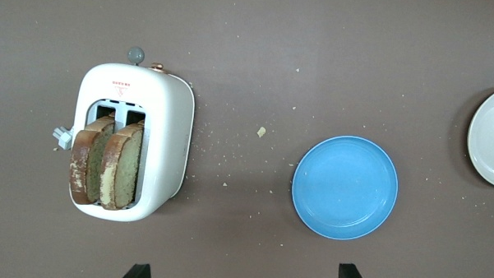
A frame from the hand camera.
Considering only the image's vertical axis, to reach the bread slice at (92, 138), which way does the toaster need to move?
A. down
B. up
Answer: A. down
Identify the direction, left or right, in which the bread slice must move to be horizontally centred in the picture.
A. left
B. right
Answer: B. right
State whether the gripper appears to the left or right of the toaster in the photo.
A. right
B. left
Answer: A. right
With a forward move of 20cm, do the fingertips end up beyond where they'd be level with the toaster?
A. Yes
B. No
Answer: B. No
